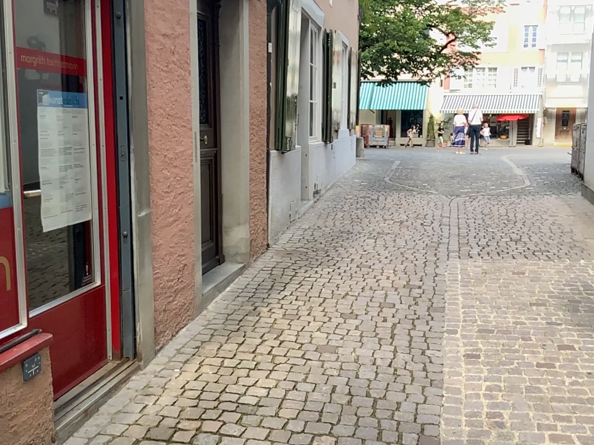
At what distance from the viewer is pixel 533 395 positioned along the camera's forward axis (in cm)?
327

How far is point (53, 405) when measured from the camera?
9.45 ft

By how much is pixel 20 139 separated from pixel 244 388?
4.93ft

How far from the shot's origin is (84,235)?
3561 millimetres

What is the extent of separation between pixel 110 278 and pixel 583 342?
2587mm

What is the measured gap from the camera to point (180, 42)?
3950 millimetres

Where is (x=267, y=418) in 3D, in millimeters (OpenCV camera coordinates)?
(-128, 851, 3089)

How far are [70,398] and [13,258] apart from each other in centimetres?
77

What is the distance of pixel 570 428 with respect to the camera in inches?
116

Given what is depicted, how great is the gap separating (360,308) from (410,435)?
166 centimetres

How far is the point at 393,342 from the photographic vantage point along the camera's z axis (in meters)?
4.00

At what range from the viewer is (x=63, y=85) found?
3.13 meters

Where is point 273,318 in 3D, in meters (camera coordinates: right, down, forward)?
(-0.14, 0.59, 4.37)

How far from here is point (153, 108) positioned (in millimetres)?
3728

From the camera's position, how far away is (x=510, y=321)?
4.28 m

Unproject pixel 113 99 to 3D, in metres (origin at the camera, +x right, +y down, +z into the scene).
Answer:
(-0.87, -0.59, 3.42)

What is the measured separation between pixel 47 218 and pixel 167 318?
1153mm
